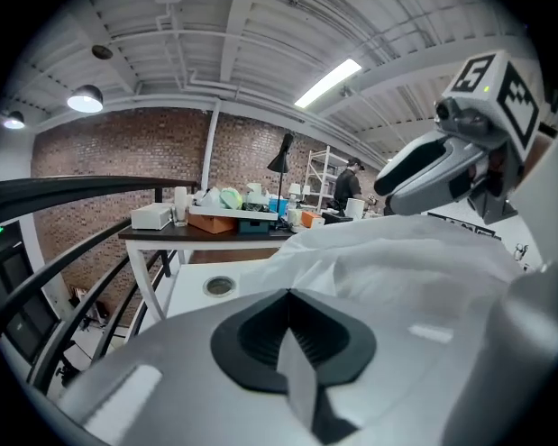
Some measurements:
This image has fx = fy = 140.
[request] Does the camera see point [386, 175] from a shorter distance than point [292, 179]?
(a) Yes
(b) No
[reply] (a)
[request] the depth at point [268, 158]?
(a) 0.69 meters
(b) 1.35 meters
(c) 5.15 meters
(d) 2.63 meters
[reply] (d)
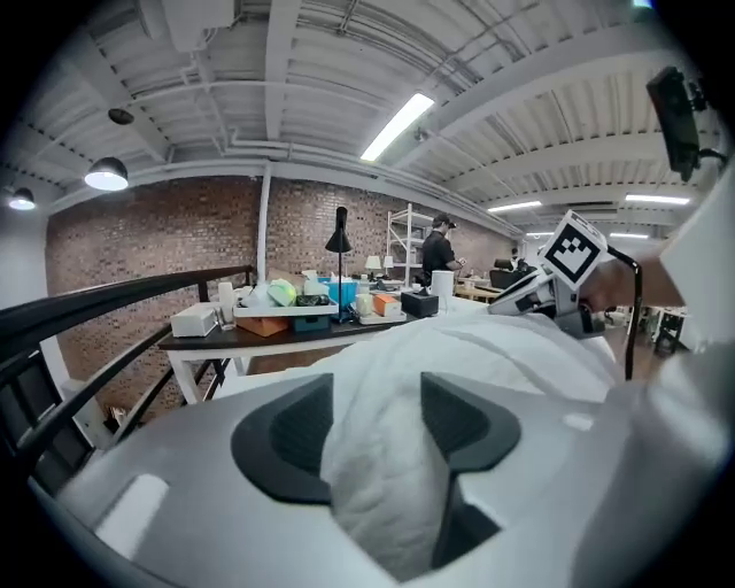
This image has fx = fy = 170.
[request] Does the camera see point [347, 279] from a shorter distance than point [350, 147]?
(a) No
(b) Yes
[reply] (b)
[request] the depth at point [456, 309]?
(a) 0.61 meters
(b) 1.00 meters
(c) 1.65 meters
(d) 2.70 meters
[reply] (b)
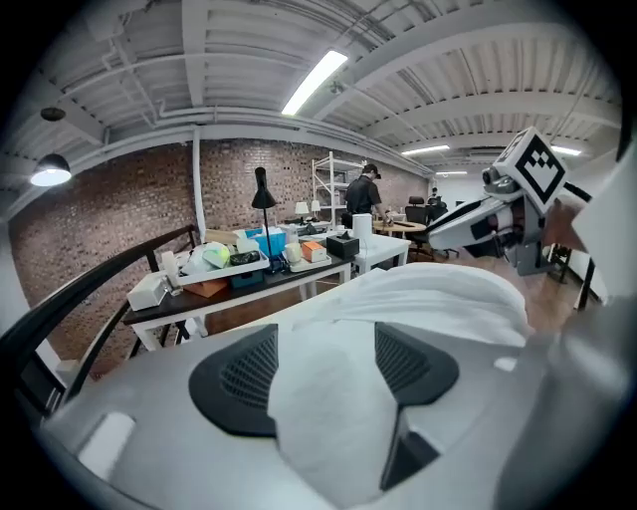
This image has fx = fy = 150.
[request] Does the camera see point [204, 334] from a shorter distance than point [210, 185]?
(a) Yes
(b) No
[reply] (a)
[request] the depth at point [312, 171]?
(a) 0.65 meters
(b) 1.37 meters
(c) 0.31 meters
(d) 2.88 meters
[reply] (d)
